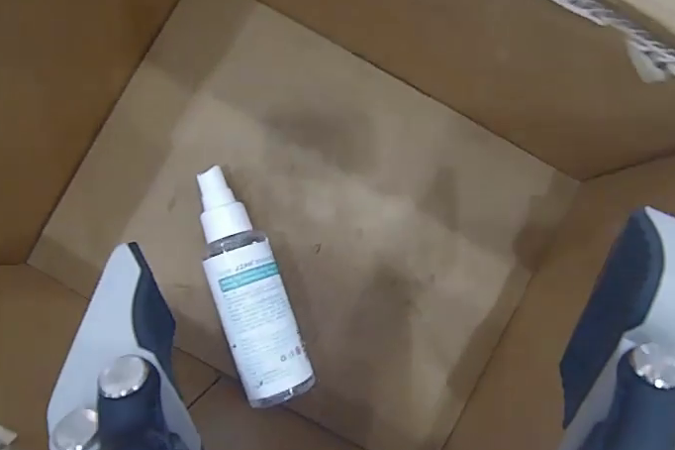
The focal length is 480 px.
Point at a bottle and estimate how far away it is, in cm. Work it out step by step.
Pixel: (241, 270)
Endpoints: (206, 170), (285, 401)
Size in pixels = √((285 - 206)² + (401 - 170)²) = 244 px
True size ≈ 13.7 cm
Depth = focal length × true size / size in pixels = 480 × 13.7 / 244 = 27.0 cm
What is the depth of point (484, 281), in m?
0.308
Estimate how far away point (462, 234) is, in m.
0.310
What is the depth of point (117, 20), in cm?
26.9
